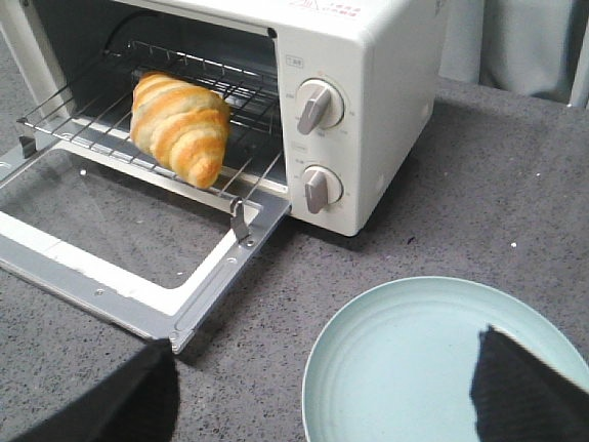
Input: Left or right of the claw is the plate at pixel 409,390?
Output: I'd say right.
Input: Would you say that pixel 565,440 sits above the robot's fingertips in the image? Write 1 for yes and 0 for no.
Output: 0.
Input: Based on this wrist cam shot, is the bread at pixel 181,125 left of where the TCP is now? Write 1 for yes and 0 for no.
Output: 1
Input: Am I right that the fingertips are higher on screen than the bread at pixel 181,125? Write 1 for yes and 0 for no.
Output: 0.
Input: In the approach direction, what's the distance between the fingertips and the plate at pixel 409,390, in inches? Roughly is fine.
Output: 8 in.
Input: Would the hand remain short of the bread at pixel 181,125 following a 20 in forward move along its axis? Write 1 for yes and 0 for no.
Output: 0
